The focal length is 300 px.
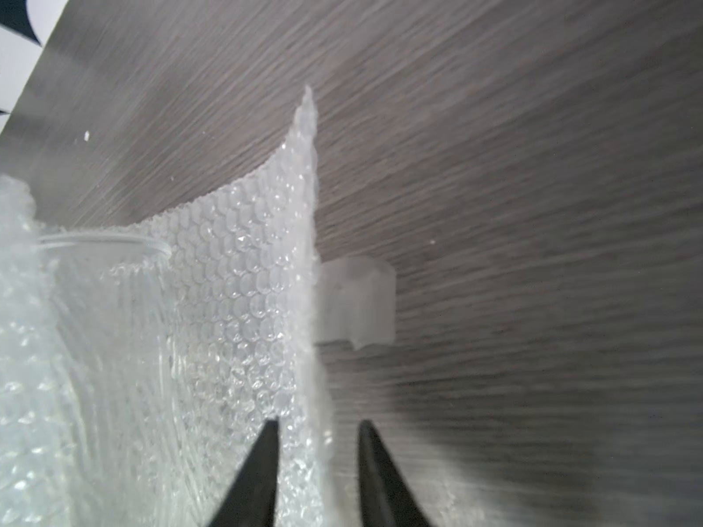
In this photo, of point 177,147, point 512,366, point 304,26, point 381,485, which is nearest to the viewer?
point 381,485

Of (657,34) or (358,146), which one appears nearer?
(657,34)

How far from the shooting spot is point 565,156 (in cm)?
8.2

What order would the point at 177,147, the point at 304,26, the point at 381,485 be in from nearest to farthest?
the point at 381,485 < the point at 304,26 < the point at 177,147

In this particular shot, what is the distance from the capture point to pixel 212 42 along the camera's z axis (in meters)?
0.142

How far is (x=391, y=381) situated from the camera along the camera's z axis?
104 mm

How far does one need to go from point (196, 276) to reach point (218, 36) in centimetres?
11.0

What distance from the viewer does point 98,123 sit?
20.3 centimetres

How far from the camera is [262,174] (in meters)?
0.122

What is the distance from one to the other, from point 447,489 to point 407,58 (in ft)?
0.427

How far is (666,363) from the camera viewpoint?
75 millimetres

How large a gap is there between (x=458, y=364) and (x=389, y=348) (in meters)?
0.022

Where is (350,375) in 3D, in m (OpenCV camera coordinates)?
(-0.001, 0.039, 0.110)

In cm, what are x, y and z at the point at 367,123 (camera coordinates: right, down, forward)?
(0.5, -4.6, 10.6)

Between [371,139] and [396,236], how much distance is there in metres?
0.034

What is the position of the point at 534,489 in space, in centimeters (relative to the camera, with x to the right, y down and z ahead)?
(5.0, 5.8, 8.7)

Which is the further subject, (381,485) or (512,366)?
(512,366)

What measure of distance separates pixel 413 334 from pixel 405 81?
78mm

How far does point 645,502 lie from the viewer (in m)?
0.077

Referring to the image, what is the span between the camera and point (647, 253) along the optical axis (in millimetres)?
76

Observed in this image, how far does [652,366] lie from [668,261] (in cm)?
2.3

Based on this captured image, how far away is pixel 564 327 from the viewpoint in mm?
83
